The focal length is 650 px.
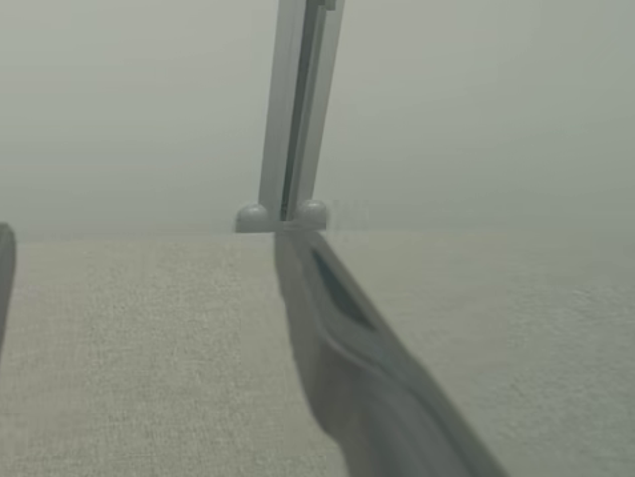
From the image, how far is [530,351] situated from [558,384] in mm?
27

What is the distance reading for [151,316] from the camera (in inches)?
13.66

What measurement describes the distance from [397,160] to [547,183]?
203 mm

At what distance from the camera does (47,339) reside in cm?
31.5

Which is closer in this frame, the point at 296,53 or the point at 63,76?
the point at 63,76

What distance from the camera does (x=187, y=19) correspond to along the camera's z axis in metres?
0.646

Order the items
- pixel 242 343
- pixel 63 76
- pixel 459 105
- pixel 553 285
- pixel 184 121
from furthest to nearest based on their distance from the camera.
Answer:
pixel 459 105, pixel 184 121, pixel 63 76, pixel 553 285, pixel 242 343

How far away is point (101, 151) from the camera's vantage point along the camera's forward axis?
26.52 inches

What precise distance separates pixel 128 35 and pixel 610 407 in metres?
0.516

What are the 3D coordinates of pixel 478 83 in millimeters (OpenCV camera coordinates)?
(178, -178, 798)

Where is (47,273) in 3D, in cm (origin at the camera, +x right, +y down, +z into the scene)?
(-16.1, 2.3, 37.2)

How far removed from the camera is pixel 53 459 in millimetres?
248

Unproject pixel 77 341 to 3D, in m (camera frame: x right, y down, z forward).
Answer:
(-0.120, 0.053, 0.316)

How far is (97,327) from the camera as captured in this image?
1.082ft

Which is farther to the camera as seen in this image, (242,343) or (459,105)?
(459,105)

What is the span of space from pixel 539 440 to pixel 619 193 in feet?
2.302

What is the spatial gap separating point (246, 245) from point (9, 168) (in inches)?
13.93

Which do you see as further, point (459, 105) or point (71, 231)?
point (459, 105)

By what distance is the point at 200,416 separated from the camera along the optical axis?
28.4cm

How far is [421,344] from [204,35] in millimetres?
435

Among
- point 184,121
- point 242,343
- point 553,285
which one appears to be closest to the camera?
point 242,343

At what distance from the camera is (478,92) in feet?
2.639

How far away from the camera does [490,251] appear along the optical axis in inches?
18.44
